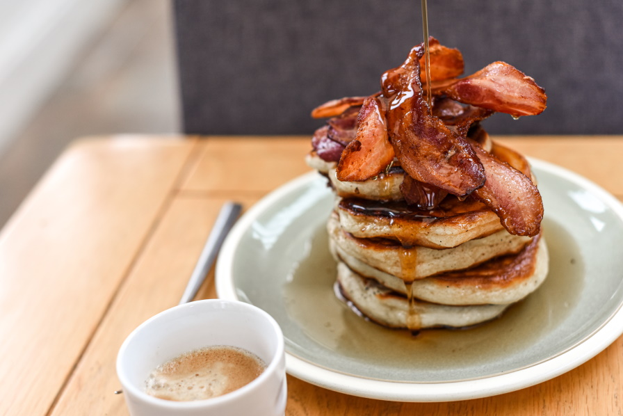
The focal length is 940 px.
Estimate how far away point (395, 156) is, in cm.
51.9
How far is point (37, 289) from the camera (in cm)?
62.8
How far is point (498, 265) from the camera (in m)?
0.541
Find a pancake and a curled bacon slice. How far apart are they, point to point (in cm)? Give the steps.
Pancake: pixel (469, 281), depth ≈ 52.9 cm
Curled bacon slice: pixel (427, 135), depth ≈ 50.2 cm
Gap in the image plane ≈ 8.5 cm
Depth gap = 52.9 - 50.2 = 2.7 cm
Straight-line distance = sqrt(gap in the image plane^2 + depth gap^2) = sqrt(8.5^2 + 2.7^2) = 8.9 cm
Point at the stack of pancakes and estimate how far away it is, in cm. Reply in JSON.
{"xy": [427, 253], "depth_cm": 52.7}
